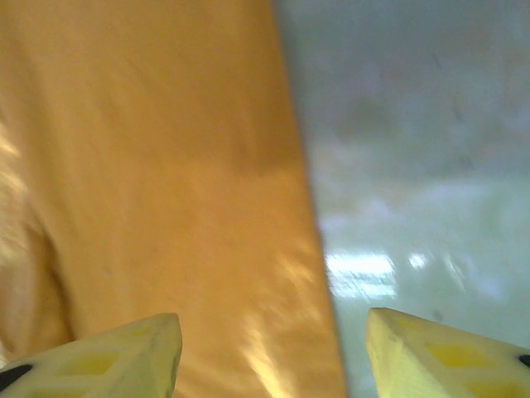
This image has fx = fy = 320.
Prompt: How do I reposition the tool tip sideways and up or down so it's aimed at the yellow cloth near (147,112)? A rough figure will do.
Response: left by 6 centimetres, up by 5 centimetres

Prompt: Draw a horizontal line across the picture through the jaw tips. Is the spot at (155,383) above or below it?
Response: below

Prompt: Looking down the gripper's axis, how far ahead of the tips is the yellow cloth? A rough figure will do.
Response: 8 centimetres

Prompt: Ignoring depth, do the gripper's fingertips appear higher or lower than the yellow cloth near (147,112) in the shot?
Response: lower

